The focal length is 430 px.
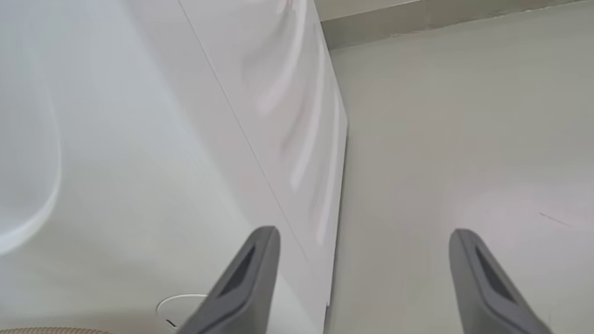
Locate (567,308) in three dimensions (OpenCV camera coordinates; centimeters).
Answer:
(27.5, 14.5, 41.2)

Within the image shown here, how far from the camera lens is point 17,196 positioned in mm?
386

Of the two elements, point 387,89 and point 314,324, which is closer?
point 314,324

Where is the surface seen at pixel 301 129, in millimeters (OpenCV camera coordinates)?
(6, -41, 482)

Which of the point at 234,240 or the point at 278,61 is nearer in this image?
the point at 234,240

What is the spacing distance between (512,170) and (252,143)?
39.5 centimetres

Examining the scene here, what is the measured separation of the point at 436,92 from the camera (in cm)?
77.2

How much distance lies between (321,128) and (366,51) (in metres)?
0.476

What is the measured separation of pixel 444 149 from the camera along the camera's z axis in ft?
2.138

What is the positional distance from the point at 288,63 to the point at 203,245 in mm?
208

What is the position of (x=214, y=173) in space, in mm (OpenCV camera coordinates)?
(-56, 4, 314)

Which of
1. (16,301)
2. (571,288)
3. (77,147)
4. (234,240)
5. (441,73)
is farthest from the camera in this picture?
(441,73)

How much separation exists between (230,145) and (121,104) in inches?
3.05

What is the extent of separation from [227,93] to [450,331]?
32.9 centimetres

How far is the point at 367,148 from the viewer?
2.343 ft

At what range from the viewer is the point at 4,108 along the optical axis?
325 millimetres

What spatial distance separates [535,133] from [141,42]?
1.864 ft

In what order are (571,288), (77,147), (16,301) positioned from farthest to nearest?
(16,301)
(571,288)
(77,147)

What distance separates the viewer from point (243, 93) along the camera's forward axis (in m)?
0.353

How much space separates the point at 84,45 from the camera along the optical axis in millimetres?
260

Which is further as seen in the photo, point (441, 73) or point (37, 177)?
point (441, 73)

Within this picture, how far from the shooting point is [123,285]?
433 millimetres

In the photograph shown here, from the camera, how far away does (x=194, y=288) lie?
0.421 metres
